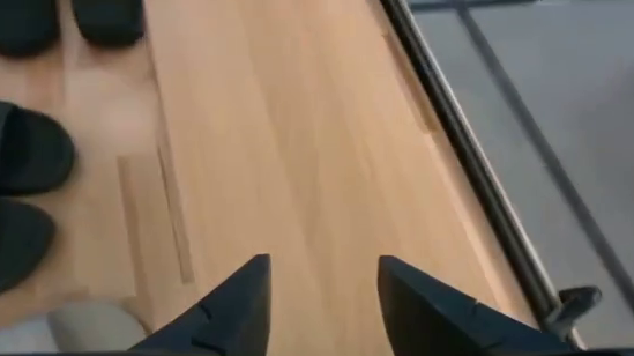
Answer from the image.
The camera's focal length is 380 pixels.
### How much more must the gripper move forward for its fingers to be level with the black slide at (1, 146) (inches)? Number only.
10.2

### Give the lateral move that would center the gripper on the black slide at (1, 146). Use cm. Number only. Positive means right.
-29.4

